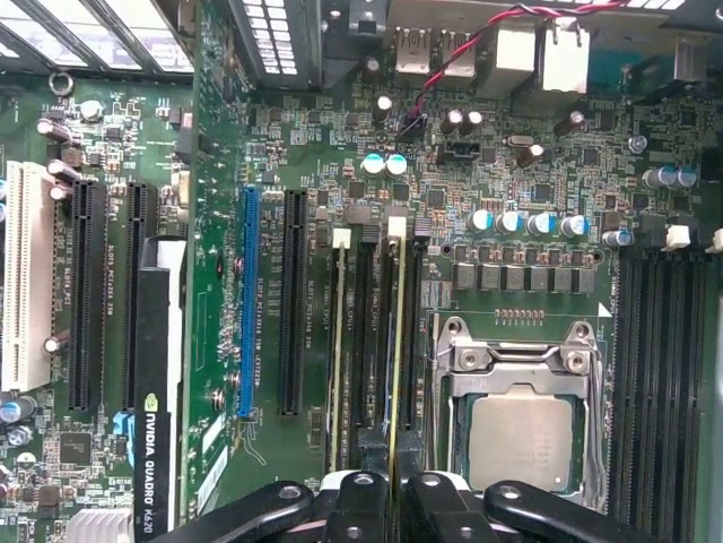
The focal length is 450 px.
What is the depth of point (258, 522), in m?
0.09
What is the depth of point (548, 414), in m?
0.19
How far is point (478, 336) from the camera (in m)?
0.19
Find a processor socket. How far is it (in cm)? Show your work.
Position in the image: (522, 434)
Edges: (469, 436), (572, 438)
Span in the image = sqrt((572 - 469)^2 + (438 - 436)^2) = 103 px
Actual span: about 4.4 cm
Depth = focal length * actual span / span in the image = 450 * 4.4 / 103 = 19.2 cm
